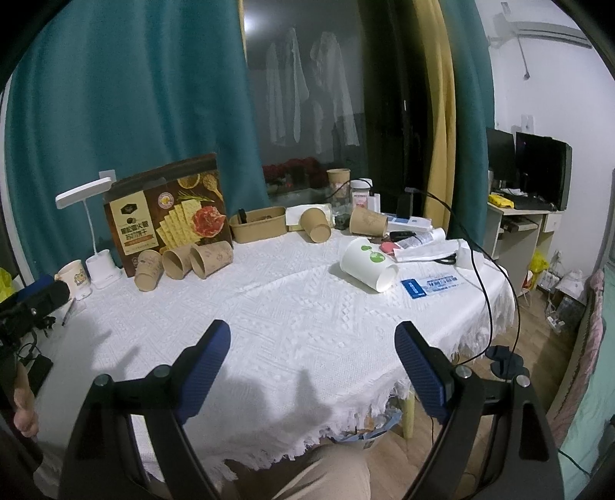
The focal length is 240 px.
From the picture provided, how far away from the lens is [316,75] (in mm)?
1147

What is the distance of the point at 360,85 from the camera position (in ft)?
3.502

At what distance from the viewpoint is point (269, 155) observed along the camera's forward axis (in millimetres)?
1120

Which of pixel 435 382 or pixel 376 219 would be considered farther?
pixel 376 219

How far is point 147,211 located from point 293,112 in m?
1.029

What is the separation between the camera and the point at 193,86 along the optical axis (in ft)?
1.543

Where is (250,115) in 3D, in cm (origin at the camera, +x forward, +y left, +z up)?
(54.0, 16.5, 38.3)

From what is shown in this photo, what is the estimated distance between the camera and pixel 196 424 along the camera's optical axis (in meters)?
0.193

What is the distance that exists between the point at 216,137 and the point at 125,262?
1.411 feet

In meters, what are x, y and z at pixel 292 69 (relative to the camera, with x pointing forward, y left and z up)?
(1.035, 0.109, 1.080)

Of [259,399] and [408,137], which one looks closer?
[259,399]

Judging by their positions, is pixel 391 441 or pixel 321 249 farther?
pixel 391 441

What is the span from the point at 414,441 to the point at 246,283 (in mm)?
865

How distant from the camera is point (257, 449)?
0.199m

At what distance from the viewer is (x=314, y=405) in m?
0.219

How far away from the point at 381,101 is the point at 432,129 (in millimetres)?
370

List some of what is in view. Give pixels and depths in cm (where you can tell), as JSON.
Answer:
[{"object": "blue card", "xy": [413, 287], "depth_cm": 37.8}, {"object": "upright cracker box", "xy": [169, 215], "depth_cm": 50.5}, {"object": "mug", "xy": [75, 277]}, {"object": "white cup", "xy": [367, 265], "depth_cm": 36.9}, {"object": "counter", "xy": [308, 308], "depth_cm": 36.8}, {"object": "low brown tray", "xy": [260, 225], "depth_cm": 62.2}]

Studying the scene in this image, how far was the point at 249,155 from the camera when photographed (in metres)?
0.599
